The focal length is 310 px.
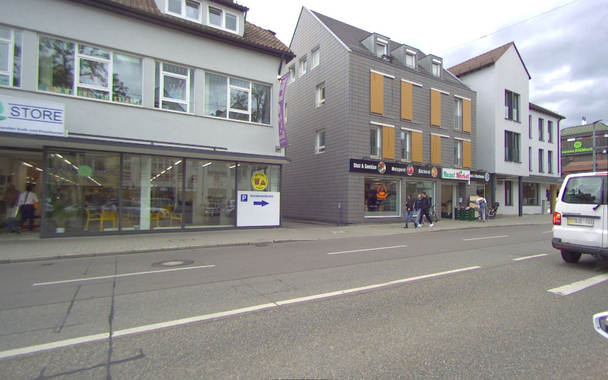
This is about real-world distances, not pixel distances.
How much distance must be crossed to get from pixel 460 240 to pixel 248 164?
36.0 feet

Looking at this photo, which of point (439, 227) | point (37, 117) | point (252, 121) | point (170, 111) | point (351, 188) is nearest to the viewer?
point (37, 117)

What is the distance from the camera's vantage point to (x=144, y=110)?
38.7ft

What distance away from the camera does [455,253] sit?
7.62 m

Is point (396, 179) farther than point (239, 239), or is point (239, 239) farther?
point (396, 179)

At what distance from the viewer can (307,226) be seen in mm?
14827

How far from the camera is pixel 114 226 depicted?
38.3 feet

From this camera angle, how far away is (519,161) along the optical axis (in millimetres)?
26147

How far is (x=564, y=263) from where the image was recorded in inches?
263

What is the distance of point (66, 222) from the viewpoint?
35.4 feet

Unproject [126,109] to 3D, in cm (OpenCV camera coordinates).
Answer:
(-663, -293, 1148)

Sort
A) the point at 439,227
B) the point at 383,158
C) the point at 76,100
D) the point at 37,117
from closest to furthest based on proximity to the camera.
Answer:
1. the point at 37,117
2. the point at 76,100
3. the point at 439,227
4. the point at 383,158

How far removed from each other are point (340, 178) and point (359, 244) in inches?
312

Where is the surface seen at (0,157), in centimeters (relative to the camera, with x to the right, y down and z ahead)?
(-1374, -148, 1399)

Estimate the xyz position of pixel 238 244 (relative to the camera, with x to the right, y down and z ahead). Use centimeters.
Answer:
(-211, 157, 971)

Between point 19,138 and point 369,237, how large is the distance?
38.5 ft

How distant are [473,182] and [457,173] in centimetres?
217

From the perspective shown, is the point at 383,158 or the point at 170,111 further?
the point at 383,158

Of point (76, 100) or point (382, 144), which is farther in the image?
point (382, 144)

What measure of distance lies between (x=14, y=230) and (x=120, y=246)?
5895 millimetres

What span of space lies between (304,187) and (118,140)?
11740 millimetres

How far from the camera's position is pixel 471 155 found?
2244cm

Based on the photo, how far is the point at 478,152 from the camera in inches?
983
